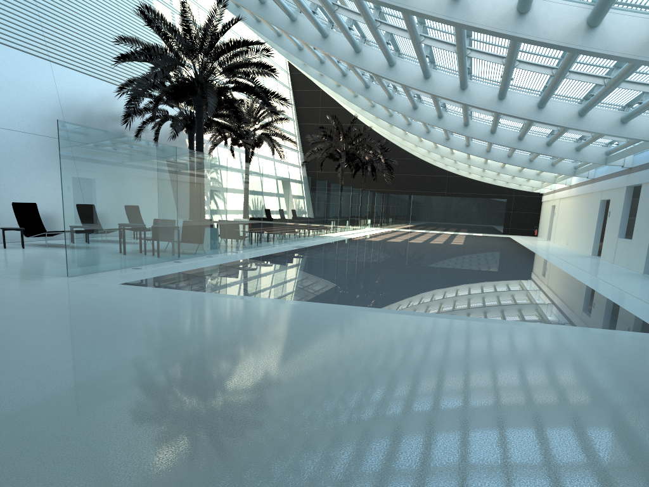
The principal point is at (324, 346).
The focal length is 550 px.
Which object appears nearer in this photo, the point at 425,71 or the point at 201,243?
the point at 425,71

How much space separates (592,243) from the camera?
2319 centimetres

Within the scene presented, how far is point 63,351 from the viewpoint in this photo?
524cm

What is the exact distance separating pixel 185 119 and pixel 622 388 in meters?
19.8

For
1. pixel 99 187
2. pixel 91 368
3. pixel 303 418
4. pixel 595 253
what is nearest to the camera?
pixel 303 418

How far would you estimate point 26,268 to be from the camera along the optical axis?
1078 centimetres

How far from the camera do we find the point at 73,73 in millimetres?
19413

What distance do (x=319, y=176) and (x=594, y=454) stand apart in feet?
147

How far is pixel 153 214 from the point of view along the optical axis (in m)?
12.3

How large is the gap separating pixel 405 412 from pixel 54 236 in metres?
16.9

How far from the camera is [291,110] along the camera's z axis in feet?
144

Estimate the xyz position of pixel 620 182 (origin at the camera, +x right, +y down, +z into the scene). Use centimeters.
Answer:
(1049, -578, 1956)

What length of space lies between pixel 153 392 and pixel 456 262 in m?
14.4

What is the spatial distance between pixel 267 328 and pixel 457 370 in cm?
241

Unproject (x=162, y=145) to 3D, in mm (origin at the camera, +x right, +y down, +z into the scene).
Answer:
(-3629, -4498, 12382)

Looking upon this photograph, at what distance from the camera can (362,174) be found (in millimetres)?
35317

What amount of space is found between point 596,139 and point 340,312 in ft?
40.1

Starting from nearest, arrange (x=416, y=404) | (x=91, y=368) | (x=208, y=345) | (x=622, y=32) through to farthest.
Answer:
(x=416, y=404), (x=91, y=368), (x=208, y=345), (x=622, y=32)

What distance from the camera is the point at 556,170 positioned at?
24449mm

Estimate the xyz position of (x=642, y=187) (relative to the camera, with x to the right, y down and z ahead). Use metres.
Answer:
(9.80, -4.89, 17.01)

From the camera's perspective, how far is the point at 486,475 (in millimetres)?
3176

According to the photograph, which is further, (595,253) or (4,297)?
(595,253)

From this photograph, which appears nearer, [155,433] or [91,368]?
[155,433]
